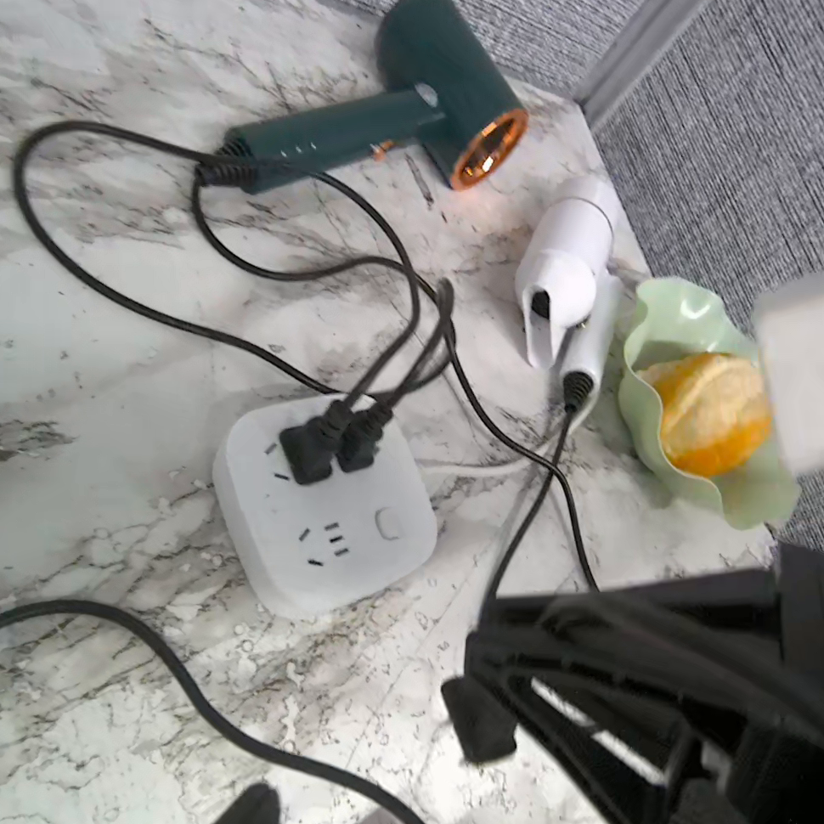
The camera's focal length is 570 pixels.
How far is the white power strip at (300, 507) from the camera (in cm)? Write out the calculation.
Real size ~ 9.9 cm
Edge pixels: (230, 534), (415, 463)
Size in pixels = sqrt((415 - 230)**2 + (534 - 463)**2) = 198 px
Distance = focal length * real size / size in pixels = 570 * 9.9 / 198 = 28.5 cm
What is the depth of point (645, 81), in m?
0.650
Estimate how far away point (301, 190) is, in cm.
36.6
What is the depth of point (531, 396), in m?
0.433
